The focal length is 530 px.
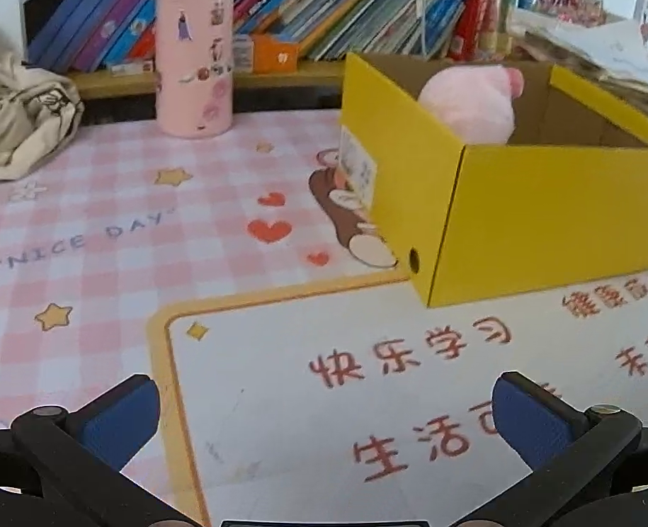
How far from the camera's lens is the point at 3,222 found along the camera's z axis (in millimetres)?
396

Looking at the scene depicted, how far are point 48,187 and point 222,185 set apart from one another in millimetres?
169

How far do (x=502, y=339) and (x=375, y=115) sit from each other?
198 millimetres

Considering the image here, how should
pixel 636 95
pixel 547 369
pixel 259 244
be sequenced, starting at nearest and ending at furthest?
pixel 547 369 < pixel 259 244 < pixel 636 95

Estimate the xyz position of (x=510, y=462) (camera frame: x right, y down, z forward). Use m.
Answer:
(0.099, 0.106, 0.257)

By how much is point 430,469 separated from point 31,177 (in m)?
0.446

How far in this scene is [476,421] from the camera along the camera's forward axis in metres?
0.279

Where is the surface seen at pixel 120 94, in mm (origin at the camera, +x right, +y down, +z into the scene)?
(-247, -203, 584)

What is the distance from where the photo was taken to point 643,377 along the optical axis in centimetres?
31.0

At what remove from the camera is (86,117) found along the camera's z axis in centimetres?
61.9

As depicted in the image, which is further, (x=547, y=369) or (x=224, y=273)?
(x=224, y=273)

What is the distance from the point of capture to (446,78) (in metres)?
0.341

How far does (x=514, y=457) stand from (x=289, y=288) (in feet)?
0.606

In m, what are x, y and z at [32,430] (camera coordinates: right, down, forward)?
(-0.053, 0.031, 0.083)

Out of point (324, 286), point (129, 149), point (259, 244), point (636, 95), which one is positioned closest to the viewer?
point (324, 286)

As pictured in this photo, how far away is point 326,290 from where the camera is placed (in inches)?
14.30

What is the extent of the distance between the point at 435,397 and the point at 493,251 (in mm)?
108

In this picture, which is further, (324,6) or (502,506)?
(324,6)

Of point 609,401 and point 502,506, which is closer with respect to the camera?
point 502,506

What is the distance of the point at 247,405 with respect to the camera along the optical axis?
27.8 cm

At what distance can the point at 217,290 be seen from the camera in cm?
35.4

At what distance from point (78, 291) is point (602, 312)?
38.4 cm

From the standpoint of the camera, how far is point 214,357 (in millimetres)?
304
